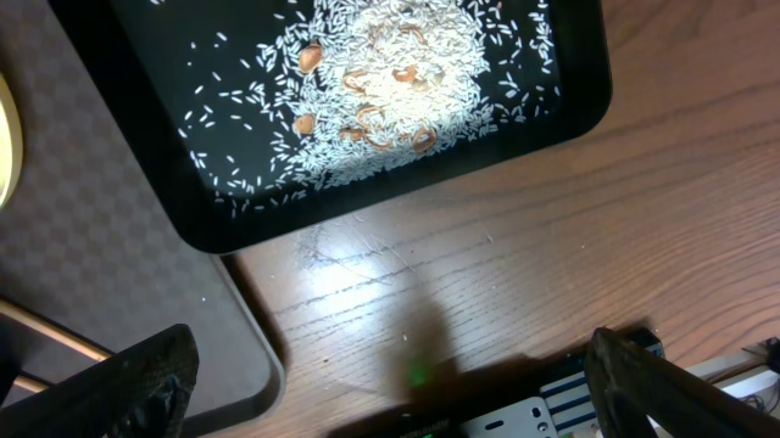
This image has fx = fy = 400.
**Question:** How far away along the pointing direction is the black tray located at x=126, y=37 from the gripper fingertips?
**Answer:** 0.189m

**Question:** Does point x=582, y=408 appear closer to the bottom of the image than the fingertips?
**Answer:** yes

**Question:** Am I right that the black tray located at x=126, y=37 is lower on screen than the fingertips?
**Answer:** no

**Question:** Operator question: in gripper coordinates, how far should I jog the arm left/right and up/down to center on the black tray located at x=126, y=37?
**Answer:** left: 0.159m, then up: 0.072m

